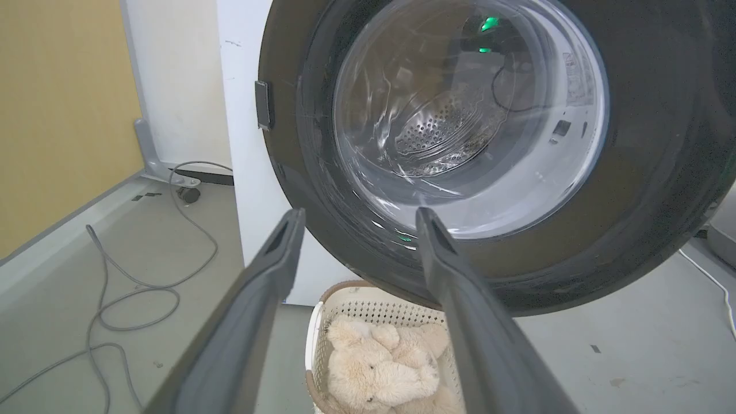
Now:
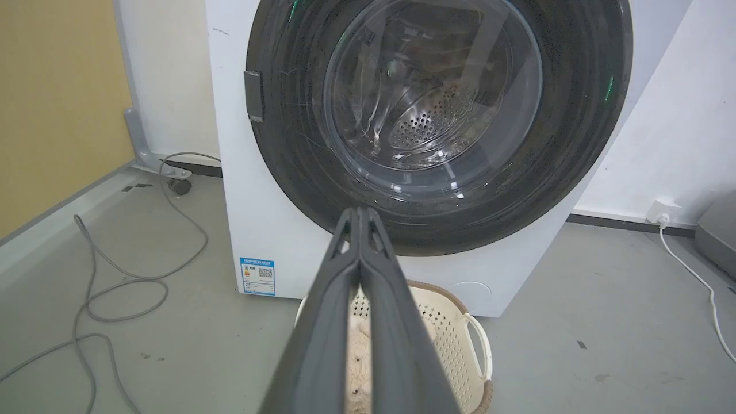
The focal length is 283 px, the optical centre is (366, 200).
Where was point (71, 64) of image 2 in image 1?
[82, 77]
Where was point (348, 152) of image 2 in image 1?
[354, 159]
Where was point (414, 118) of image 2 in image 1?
[420, 123]
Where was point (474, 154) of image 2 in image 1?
[486, 158]
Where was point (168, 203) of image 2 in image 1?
[177, 212]
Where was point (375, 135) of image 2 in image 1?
[381, 141]
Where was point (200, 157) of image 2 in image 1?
[209, 166]
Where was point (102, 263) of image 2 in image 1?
[113, 272]
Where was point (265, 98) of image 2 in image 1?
[277, 107]
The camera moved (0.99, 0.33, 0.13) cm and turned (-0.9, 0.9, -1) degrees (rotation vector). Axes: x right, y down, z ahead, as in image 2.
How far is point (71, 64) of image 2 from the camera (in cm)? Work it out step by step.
Same point in image 1: (82, 77)
Lens distortion: too large to triangulate
Estimated depth ≈ 67.6 cm
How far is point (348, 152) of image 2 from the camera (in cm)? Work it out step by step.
Same point in image 1: (354, 159)
Lens distortion: small
Without the rotation = (354, 159) rotated by (0.9, -0.9, 1) degrees = (350, 154)
Disparity in x = 350 − 348 = 2 px, too small to triangulate
Estimated depth ≈ 47.8 cm
